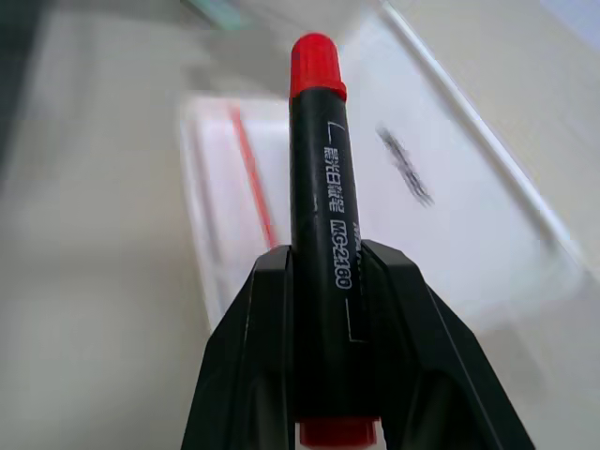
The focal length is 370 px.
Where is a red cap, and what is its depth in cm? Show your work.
Position in the image: (315, 67)
Edges: (292, 65), (339, 67)
Size in the image = √((339 − 292)² + (67 − 65)²) = 47 px
Physical size ≈ 1.5 cm
Distance from the camera = focal length × physical size / size in the image = 370 × 1.5 / 47 = 11.8 cm
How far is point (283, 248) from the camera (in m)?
0.093
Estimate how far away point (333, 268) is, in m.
0.083
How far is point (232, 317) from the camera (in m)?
0.066
